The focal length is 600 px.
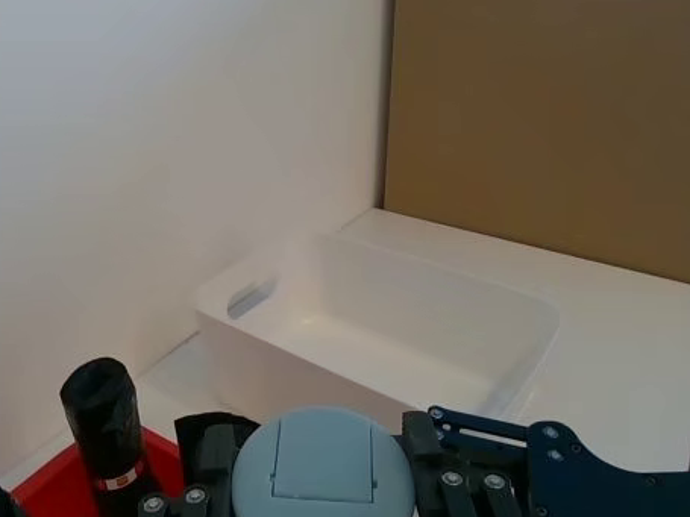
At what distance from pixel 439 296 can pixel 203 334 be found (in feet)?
0.771

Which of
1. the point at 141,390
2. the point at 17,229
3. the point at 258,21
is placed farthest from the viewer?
the point at 258,21

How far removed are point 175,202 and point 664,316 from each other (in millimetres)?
589

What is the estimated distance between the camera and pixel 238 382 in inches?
21.40

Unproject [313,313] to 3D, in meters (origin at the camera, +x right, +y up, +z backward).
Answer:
(-0.038, -0.063, -0.697)

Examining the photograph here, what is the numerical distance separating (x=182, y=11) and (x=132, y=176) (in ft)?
0.535

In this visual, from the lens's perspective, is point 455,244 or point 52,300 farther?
point 455,244

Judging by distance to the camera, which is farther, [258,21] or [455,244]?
[455,244]

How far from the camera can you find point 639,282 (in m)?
0.819

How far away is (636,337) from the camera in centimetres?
70.9

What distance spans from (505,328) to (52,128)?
441 millimetres

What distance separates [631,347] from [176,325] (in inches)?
19.95

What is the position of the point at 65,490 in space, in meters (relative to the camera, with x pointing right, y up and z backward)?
(-0.208, -0.174, -0.432)

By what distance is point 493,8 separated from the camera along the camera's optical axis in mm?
804

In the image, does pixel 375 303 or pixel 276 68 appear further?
pixel 276 68

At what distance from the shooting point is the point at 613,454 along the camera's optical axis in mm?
554

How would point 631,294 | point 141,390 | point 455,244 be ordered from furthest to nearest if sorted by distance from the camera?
point 455,244 → point 631,294 → point 141,390

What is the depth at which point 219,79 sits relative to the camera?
0.615 meters

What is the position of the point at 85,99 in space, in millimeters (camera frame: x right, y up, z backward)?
(-217, 133, -479)

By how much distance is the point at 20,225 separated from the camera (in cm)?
45.5

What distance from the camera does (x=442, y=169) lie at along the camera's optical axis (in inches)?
36.52

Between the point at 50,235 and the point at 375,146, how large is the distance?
0.594 metres

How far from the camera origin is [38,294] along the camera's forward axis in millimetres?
486
